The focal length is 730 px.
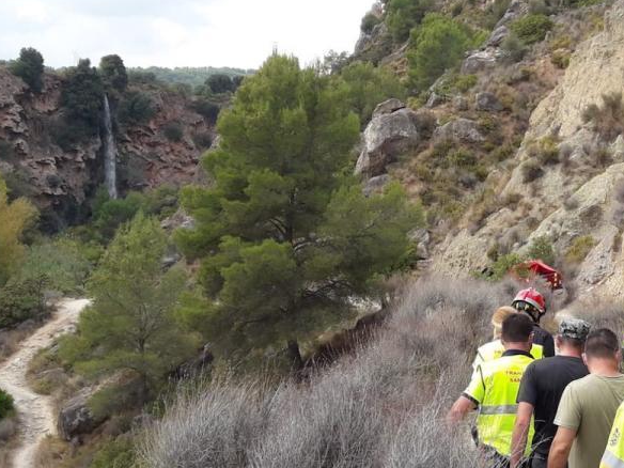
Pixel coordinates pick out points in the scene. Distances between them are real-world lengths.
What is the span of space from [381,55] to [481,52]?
21276 millimetres

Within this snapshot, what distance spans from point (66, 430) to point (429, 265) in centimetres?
1184

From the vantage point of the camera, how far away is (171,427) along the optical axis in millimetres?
6514

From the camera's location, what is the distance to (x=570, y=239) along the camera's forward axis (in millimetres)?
16091

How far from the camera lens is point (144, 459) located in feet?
21.9

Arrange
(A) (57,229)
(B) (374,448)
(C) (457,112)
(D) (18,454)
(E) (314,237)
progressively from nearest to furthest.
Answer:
(B) (374,448) → (E) (314,237) → (D) (18,454) → (C) (457,112) → (A) (57,229)

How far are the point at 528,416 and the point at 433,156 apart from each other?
23620 mm

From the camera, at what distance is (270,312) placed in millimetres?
17538

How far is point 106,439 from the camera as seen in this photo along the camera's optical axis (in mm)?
21307

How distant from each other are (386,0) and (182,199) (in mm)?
48995

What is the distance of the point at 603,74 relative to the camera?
68.2 ft

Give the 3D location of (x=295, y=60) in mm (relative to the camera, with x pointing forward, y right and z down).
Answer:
(19784, -368, -4589)

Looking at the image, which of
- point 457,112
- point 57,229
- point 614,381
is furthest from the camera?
point 57,229

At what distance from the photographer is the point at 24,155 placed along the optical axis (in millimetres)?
73201

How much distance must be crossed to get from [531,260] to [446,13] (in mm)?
41127

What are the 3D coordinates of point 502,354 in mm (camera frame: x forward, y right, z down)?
(4805, 1292, 819)

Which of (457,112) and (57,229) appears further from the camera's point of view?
(57,229)

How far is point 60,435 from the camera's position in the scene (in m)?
23.6

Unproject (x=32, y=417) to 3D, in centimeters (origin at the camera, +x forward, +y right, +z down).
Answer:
(2561, -888, 598)

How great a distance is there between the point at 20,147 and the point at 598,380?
246ft

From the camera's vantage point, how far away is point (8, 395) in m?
26.0

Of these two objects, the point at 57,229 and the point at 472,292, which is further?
the point at 57,229

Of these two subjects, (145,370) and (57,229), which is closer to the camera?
(145,370)
